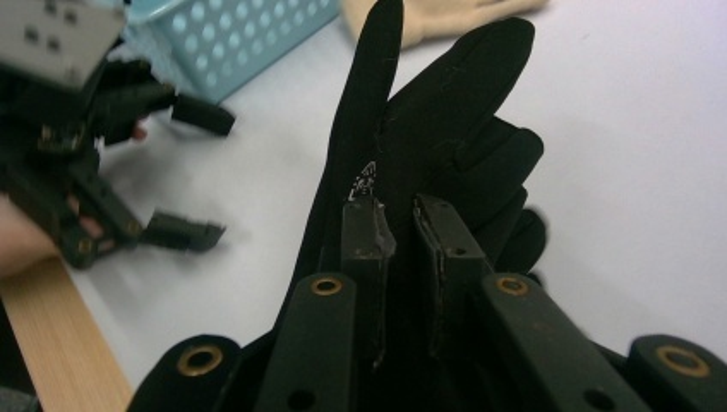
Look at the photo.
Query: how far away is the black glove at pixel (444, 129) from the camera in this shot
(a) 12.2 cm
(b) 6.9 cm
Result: (a)
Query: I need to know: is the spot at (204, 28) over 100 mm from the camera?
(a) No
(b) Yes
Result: (b)
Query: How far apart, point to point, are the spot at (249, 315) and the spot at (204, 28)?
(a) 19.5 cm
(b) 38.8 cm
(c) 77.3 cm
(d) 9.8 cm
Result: (a)
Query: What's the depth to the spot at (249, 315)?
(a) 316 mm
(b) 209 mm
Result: (b)
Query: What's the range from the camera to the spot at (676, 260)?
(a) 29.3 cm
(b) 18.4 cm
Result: (b)
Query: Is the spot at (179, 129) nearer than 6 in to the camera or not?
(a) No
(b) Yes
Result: (a)
